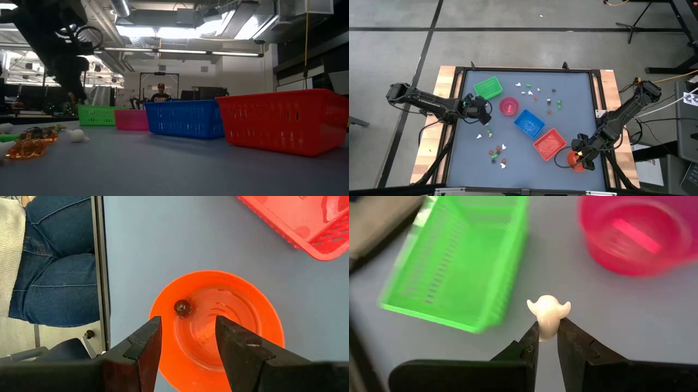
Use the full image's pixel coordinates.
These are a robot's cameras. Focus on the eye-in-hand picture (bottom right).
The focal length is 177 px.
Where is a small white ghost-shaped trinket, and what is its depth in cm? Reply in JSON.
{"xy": [548, 313], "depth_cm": 10.4}
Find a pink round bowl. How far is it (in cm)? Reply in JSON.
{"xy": [635, 231], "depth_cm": 18.8}
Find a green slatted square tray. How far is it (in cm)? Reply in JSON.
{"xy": [458, 277], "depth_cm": 22.5}
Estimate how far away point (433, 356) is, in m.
0.202
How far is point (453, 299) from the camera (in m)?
0.217
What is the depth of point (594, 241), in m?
0.154
